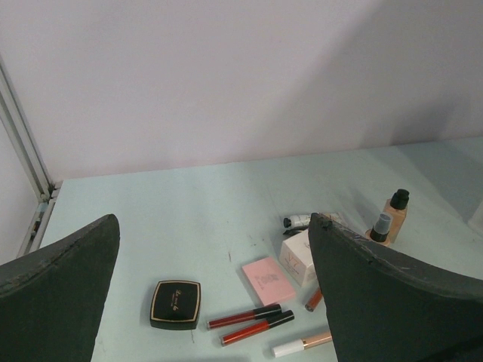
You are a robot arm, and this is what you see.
The pink palette is not as close as the compact to which side edge of the photo, left or right?
a) right
b) left
b
From the camera's view, which side of the pink palette faces away from the compact, right or left, so a sideways reach there won't hit the compact?
a) right
b) left
a
